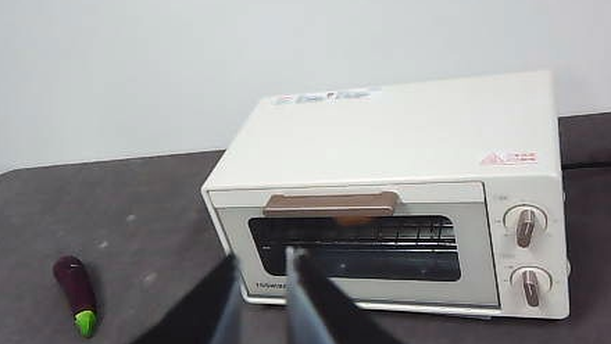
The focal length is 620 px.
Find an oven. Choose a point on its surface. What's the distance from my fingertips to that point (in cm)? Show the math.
Where the fingertips would meet: pixel (270, 267), depth ≈ 13.4 cm
Oven: pixel (399, 142), depth ≈ 65.3 cm
Forward = object depth − fingertip depth = 65.3 − 13.4 = 51.9 cm
Right of the fingertips ≈ 13.4 cm
Down from the fingertips ≈ -3.0 cm
Total distance = √(forward² + right² + down²) = √(51.9² + 13.4² + (-3.0)²) = 53.7 cm
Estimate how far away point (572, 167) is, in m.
0.864
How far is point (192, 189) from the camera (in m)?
1.074
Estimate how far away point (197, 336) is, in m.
0.092
